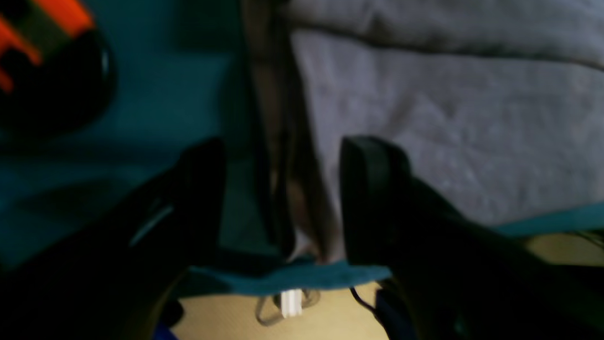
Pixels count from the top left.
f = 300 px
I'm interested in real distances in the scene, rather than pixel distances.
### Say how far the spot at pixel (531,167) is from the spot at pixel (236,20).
0.199 m

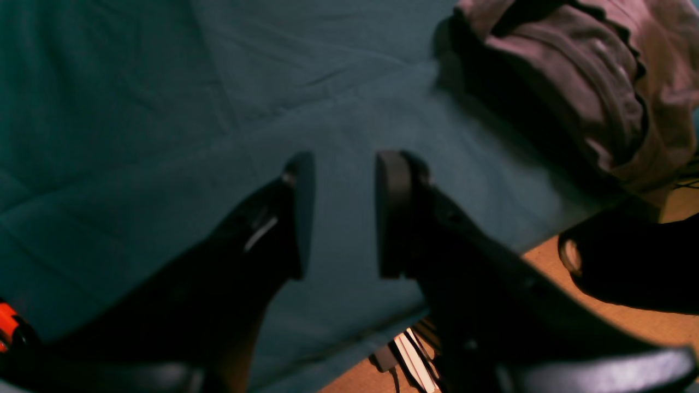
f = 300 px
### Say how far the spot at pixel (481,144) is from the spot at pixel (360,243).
0.122 m

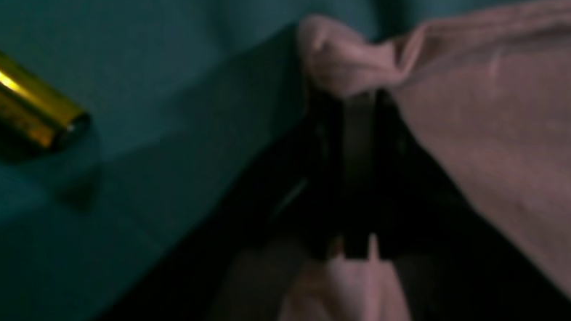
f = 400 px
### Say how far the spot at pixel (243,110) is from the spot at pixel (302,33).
0.028 m

